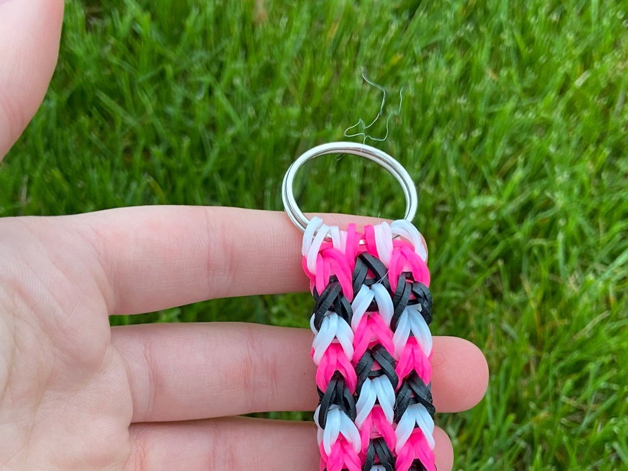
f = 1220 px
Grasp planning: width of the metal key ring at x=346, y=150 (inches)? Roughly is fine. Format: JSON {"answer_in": 1}
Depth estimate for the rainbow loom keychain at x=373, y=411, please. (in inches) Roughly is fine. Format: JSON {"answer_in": 10}
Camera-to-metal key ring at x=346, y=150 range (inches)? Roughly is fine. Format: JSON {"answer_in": 10}
